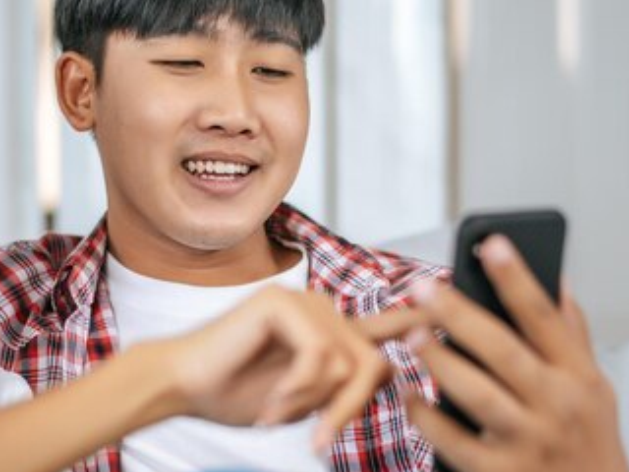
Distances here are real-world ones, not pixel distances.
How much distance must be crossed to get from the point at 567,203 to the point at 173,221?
1.22 metres

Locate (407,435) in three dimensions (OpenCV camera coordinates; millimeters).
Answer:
(95, 204, 1300)

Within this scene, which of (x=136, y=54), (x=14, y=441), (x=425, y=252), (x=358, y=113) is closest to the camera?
(x=14, y=441)

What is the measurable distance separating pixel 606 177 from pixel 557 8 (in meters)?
0.33

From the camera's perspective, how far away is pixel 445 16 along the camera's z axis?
2.20 meters

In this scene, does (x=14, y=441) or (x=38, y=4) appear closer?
(x=14, y=441)

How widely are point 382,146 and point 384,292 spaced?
79 centimetres

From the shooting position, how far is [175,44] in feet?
4.18

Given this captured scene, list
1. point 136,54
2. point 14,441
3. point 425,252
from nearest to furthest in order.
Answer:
point 14,441, point 136,54, point 425,252

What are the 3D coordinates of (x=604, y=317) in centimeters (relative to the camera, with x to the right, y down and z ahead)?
(54, 15, 241)

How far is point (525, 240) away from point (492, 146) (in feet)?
4.74

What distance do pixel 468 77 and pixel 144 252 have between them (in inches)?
39.2

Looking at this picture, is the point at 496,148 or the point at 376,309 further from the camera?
the point at 496,148

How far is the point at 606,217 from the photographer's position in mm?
2388

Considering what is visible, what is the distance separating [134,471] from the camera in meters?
1.28

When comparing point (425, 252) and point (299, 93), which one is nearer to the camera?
point (299, 93)

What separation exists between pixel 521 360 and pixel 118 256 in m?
0.74

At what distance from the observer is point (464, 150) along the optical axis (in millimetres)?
2232

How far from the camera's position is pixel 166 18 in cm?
128

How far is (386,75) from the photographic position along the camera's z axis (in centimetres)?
214

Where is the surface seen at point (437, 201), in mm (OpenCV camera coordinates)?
(214, -60, 2220)

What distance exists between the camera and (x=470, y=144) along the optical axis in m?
2.24

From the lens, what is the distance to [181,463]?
1.29m
